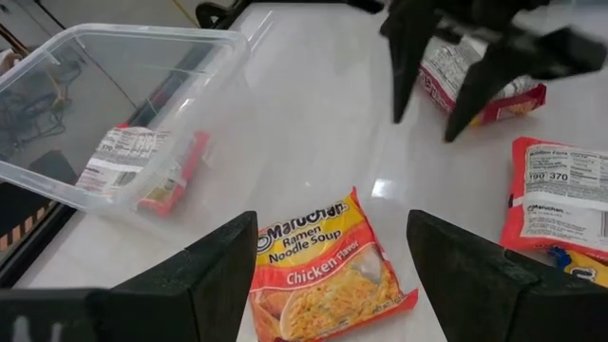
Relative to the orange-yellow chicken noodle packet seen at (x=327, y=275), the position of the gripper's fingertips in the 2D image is higher.
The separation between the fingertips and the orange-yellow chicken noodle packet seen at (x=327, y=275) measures 0.158 m.
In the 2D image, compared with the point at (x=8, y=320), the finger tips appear higher.
